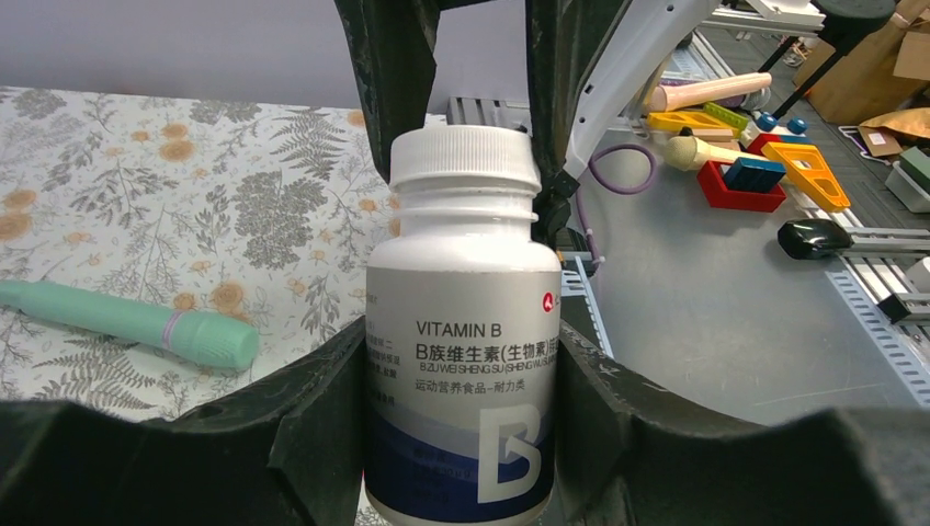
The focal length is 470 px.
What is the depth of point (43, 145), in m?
0.553
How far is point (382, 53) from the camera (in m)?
0.119
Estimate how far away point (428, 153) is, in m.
0.105
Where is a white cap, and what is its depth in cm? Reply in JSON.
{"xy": [437, 150], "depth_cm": 10.4}
